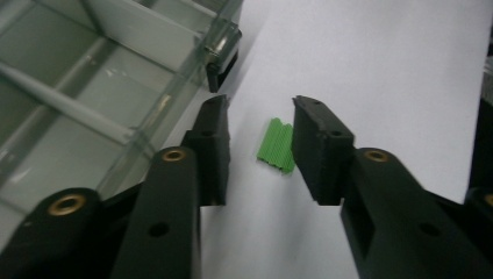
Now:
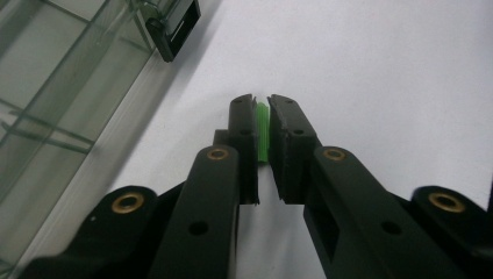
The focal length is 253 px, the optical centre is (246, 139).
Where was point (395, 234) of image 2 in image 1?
on the gripper
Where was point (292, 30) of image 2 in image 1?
[306, 70]
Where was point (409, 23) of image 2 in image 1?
[397, 67]
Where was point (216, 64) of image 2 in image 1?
[249, 95]
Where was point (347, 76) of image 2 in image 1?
[349, 106]
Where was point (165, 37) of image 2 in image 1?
[217, 76]
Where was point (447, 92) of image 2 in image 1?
[428, 121]
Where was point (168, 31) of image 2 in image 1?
[220, 72]
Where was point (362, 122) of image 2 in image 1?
[362, 143]
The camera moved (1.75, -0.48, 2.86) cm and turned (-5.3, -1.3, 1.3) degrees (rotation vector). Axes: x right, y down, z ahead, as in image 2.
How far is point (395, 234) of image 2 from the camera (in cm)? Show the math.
Same point in image 1: it moves with the camera, so can't triangulate
Estimated depth ≈ 5.2 cm
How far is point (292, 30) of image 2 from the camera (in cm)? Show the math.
Same point in image 1: (306, 70)
Lens distortion: small
Without the rotation = (306, 70) rotated by (5.3, 1.3, -1.3) degrees = (312, 42)
Parallax in x = 312 - 292 = 20 px
Pixels from centre = 312 - 246 = 66 px
Depth = (focal length * move right - pixels from centre * move ahead) / parallax = (253 * 1.75 - 66 * 2.86) / 20 = (442.75 - 188.76) / 20 = 253.99 / 20 = 12.7 cm
